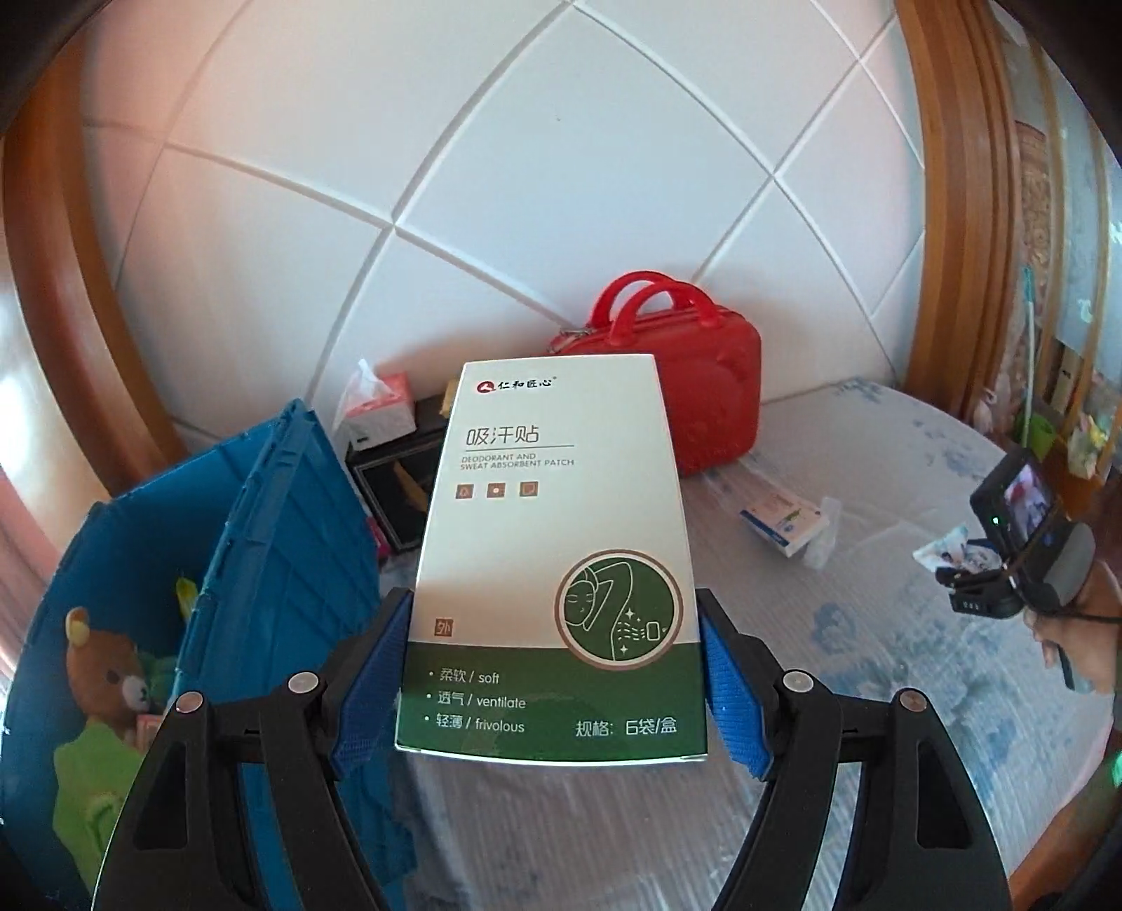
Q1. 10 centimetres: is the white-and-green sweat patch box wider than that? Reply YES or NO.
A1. NO

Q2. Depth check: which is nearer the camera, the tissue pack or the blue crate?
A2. blue crate

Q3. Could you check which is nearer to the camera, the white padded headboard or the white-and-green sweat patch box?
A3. white-and-green sweat patch box

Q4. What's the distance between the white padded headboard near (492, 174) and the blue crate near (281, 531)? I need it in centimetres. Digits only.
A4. 48.8

